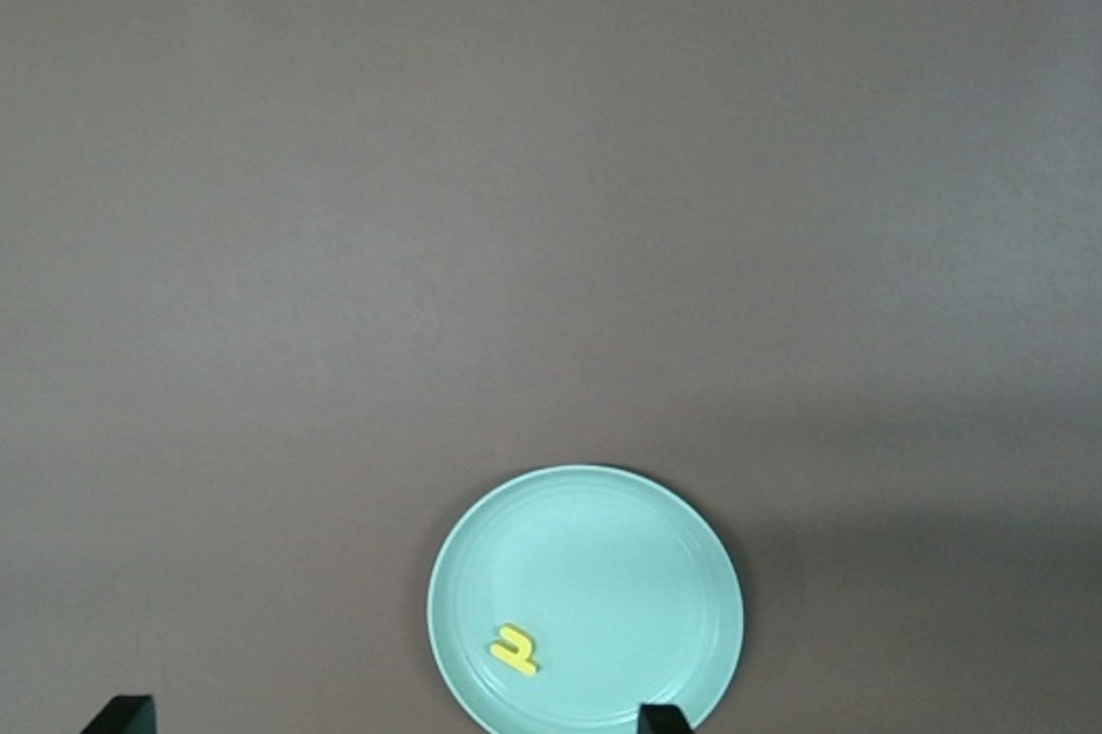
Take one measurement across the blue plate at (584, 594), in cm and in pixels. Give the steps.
Real size: about 19.9 cm
Opposite edges: (449, 687), (718, 539)
Size in pixels = sqrt((718 - 449)^2 + (687 - 539)^2) = 307 px
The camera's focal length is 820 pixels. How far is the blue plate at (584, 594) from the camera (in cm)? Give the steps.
Distance from the camera = focal length * real size / size in pixels = 820 * 19.9 / 307 = 53.2 cm
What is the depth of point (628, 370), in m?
0.52
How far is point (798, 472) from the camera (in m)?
0.51
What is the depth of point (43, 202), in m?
0.57
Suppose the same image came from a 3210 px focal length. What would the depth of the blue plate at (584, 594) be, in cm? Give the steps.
Distance from the camera = focal length * real size / size in pixels = 3210 * 19.9 / 307 = 208.1 cm
